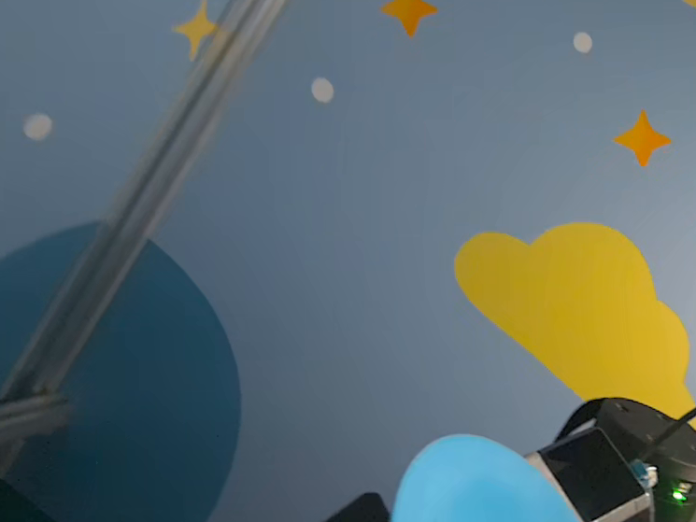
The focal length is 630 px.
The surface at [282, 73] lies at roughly 0.806 m from the camera.
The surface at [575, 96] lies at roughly 0.712 m from the camera.
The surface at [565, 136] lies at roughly 0.716 m from the camera.
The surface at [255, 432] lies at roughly 0.832 m from the camera.
